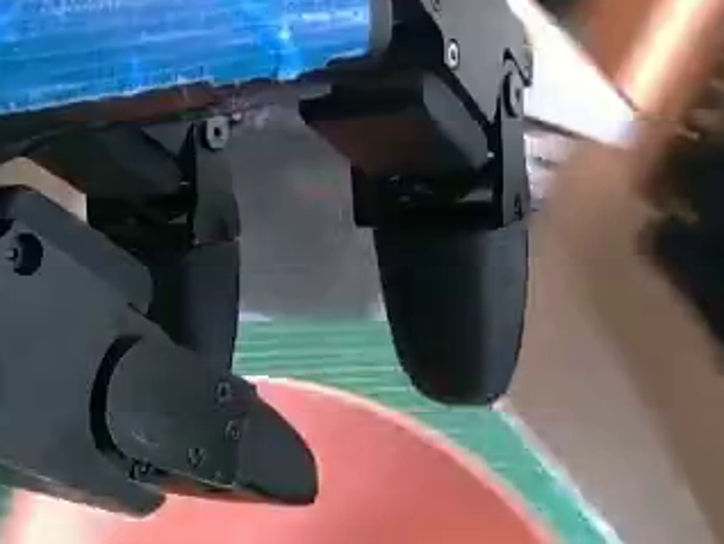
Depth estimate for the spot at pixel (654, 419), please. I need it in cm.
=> 216.0 cm from the camera.
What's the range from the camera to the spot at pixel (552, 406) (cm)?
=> 203.6 cm.
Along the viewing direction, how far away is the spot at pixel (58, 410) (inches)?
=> I'd estimate 4.2 in.
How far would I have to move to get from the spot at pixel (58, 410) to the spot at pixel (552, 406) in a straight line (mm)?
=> About 2006 mm apart.
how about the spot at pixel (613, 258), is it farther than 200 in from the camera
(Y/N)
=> N
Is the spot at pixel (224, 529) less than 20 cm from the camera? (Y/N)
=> N
